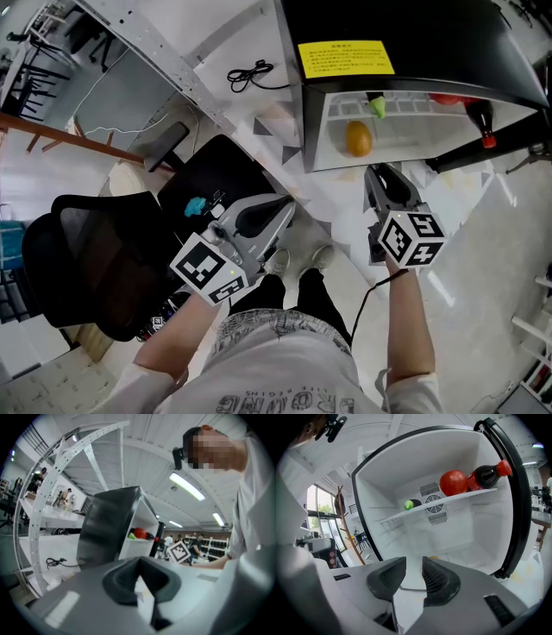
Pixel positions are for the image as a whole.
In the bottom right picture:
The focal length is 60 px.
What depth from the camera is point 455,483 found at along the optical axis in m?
0.127

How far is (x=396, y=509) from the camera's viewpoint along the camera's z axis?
29.5cm

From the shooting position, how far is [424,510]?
0.313m

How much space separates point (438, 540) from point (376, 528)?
293mm

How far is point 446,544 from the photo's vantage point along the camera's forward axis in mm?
326

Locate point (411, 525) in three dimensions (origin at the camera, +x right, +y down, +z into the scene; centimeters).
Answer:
(-1.5, 0.7, 34.5)

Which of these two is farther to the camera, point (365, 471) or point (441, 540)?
point (441, 540)

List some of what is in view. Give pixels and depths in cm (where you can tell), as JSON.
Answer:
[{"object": "dark bottle", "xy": [487, 476]}, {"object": "red round fruit", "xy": [454, 483], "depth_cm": 12.8}, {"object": "shelf", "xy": [448, 500], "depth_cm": 13.2}, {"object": "green fruit", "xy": [409, 505], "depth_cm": 15.6}]

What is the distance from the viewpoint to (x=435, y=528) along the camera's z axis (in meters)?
0.323

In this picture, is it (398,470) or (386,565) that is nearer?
(386,565)

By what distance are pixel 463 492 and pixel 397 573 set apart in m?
0.220

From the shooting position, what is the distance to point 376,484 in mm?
192

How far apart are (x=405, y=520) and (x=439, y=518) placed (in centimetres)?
17.5

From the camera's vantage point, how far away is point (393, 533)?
23.3 cm

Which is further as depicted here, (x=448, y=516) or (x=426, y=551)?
(x=426, y=551)

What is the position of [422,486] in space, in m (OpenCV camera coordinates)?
(0.038, -0.181, 0.283)

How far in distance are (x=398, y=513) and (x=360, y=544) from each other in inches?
122.14

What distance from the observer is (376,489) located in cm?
19.2
